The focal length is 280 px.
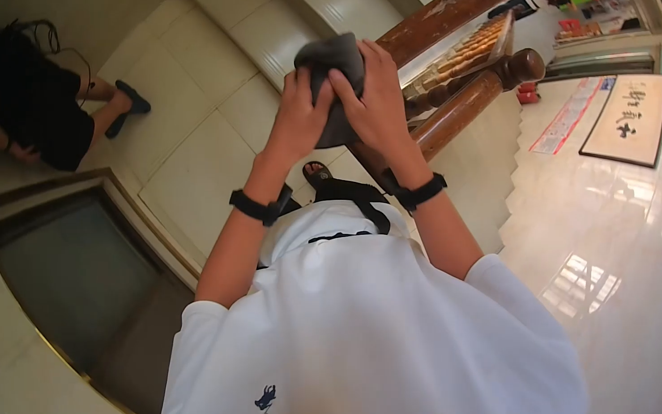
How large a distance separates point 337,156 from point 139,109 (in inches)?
42.90

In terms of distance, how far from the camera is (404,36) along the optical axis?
42.1 centimetres

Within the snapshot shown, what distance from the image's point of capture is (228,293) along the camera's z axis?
13.25 inches

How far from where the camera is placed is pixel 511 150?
1.969 meters

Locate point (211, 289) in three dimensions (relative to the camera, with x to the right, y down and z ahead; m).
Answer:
(-0.159, 0.110, 0.333)

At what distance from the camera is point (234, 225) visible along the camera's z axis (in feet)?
1.179

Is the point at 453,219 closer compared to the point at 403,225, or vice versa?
the point at 453,219

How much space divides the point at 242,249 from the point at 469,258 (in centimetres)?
31.9

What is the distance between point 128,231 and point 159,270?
26.0cm

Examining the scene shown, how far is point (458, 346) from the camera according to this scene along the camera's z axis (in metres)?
0.211

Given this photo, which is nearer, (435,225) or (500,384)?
(500,384)

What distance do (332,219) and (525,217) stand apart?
174.9cm

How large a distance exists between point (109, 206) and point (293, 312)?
1414 mm

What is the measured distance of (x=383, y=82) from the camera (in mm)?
321

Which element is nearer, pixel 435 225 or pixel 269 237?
pixel 435 225

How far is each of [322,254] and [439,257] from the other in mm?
167

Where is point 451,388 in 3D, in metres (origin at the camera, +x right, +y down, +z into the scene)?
(0.098, 0.145, 0.171)

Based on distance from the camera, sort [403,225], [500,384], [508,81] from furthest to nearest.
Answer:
1. [508,81]
2. [403,225]
3. [500,384]

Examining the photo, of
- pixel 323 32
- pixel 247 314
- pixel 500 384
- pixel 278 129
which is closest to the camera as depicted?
pixel 500 384

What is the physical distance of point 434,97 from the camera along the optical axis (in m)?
0.998

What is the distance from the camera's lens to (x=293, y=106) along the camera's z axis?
34.2cm

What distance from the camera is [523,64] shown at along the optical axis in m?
0.494

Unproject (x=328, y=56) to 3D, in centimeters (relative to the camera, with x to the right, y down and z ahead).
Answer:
(-0.2, -18.2, 29.7)
